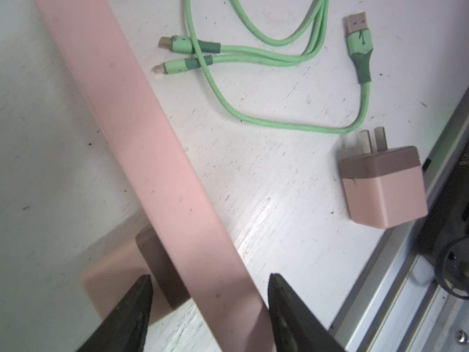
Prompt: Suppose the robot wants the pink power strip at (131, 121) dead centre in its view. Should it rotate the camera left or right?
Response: Left

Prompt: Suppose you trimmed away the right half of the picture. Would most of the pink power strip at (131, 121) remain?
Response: Yes

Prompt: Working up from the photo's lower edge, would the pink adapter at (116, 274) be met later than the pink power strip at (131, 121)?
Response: No

